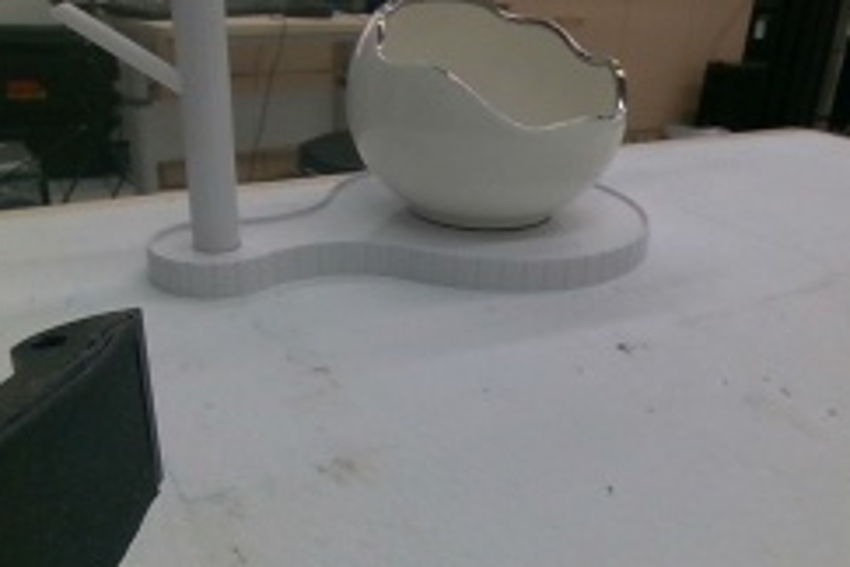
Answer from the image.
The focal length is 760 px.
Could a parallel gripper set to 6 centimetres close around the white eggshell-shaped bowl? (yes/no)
No

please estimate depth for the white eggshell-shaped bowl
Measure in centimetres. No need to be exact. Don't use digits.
Thirty-three centimetres

